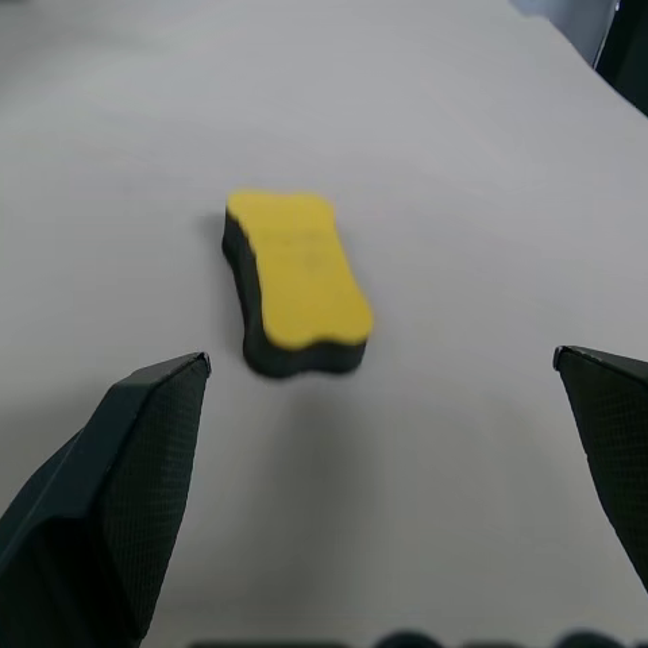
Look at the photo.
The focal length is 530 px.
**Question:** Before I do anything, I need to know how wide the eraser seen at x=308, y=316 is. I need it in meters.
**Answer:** 0.04 m.

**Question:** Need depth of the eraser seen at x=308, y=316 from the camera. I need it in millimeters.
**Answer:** 149 mm.

